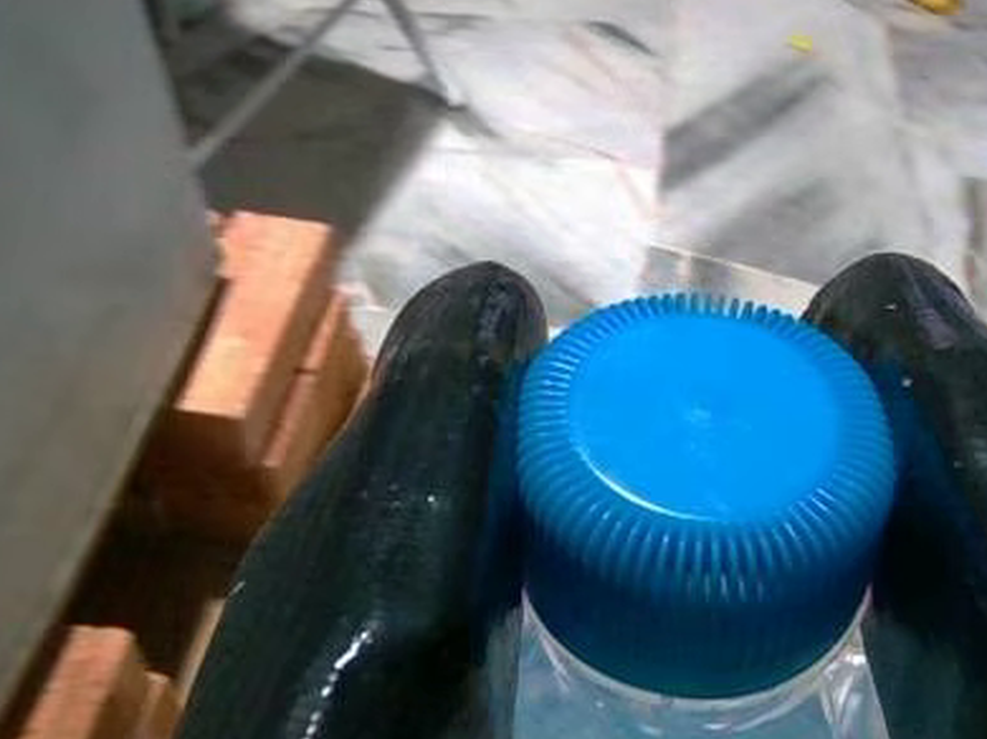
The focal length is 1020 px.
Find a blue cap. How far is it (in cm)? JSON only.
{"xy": [707, 466], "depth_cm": 7.0}
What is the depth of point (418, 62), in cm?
136.2
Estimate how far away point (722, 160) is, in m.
1.262
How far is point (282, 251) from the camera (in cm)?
83.1
